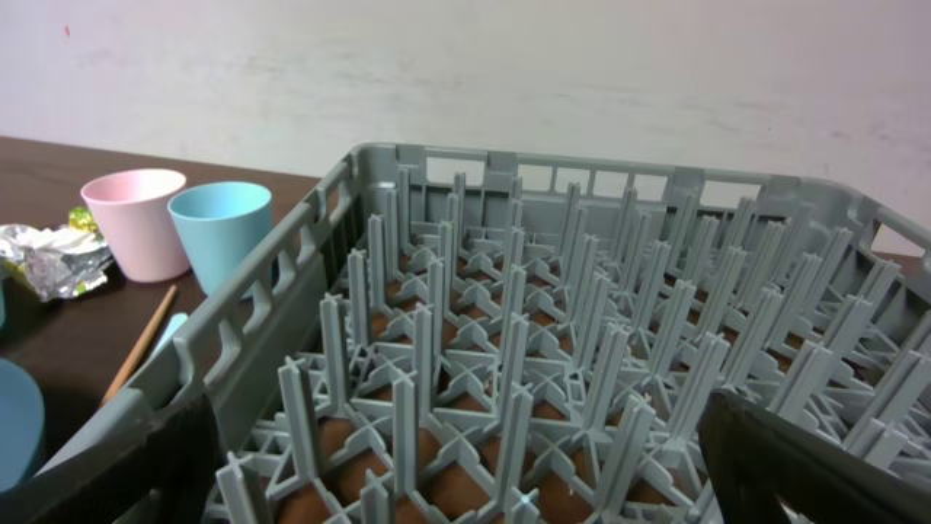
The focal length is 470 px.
Prompt: In photo terms, if a rope tied to the light blue cup near (224, 223) is pulled rightwards, does the light blue cup near (224, 223) move away from the centre or toward the centre?
Response: toward the centre

Prompt: If one arm comes in from the left edge of the photo and another from the right, which arm is farther from the pink cup near (127, 208), left or right?
Response: right

